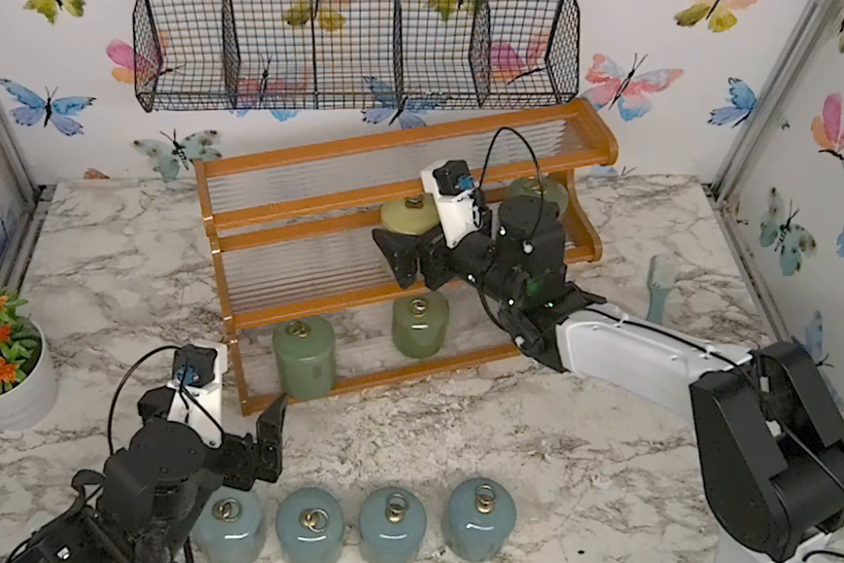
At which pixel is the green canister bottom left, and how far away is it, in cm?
(304, 344), 92.3 cm
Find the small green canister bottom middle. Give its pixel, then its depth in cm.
(419, 334), 97.8 cm
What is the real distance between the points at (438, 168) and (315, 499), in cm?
39.3
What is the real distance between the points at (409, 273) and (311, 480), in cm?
29.7
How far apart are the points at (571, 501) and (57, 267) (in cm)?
81.0
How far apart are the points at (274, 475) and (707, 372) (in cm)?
38.5
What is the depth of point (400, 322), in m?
0.976
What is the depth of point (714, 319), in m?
1.071
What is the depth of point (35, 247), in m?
1.172
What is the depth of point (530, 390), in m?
0.998
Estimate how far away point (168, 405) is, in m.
0.691
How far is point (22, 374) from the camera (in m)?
0.882
